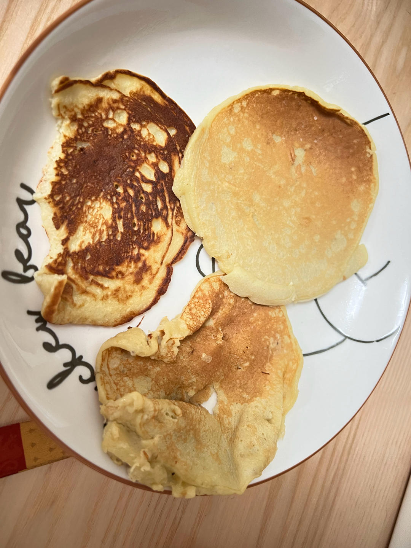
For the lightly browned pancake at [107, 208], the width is 3in.
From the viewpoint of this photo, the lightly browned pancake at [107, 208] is 9in away.
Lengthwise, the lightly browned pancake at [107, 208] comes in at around 5in.
